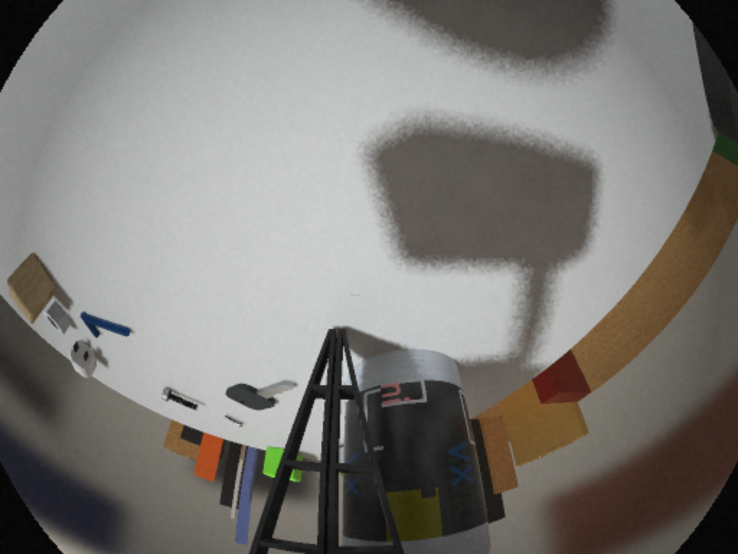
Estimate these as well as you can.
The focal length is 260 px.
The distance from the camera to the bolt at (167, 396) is 14 centimetres.
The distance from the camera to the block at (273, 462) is 22 centimetres.
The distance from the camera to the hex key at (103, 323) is 9 centimetres.
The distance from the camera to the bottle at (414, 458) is 7 centimetres.
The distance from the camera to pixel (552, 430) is 130 centimetres.
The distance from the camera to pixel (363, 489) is 7 centimetres.
